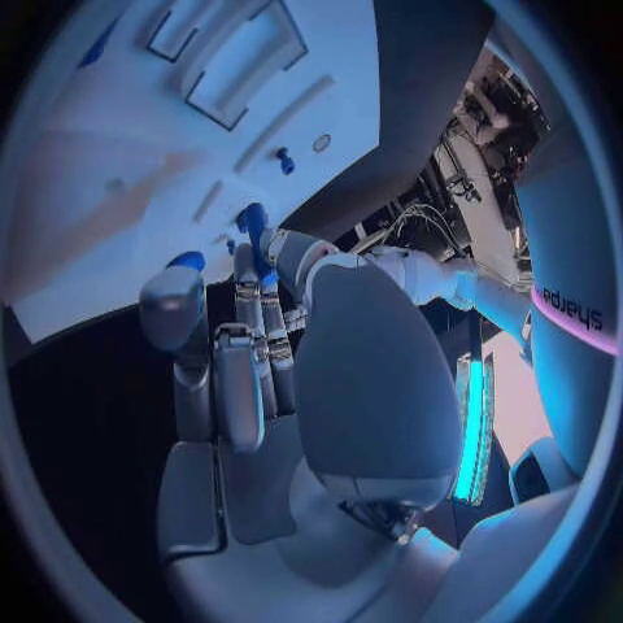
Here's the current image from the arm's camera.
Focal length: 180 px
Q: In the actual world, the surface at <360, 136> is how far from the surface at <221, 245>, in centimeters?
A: 23.9 cm.
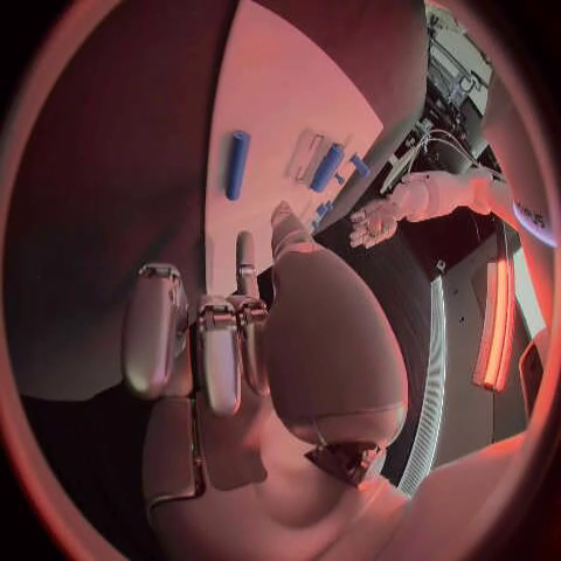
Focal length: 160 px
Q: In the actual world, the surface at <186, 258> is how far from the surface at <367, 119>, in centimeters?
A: 33.6 cm.
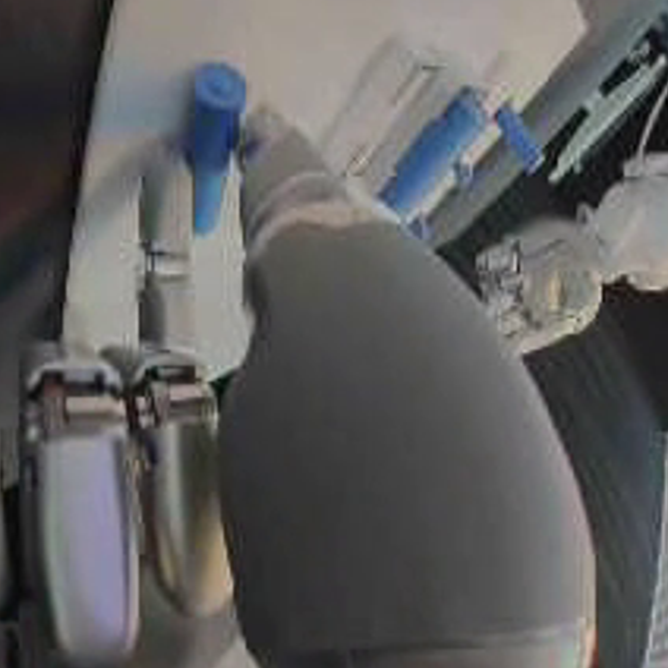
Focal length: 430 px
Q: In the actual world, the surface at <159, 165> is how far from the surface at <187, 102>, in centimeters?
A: 1.9 cm.
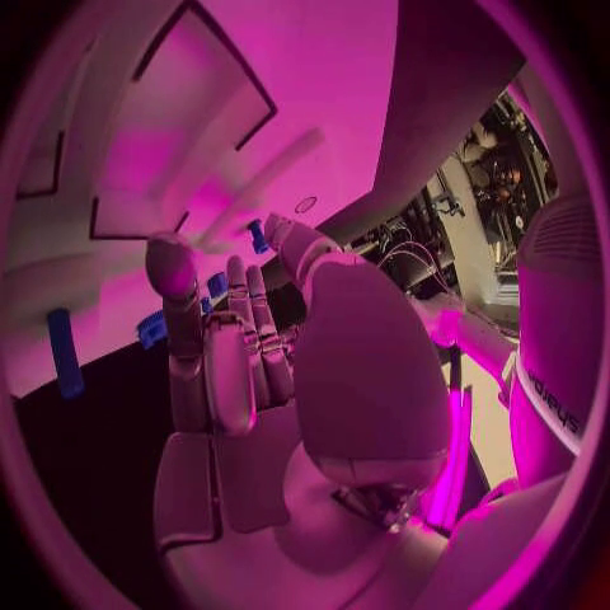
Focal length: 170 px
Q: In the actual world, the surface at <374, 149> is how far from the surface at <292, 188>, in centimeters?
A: 8.0 cm.
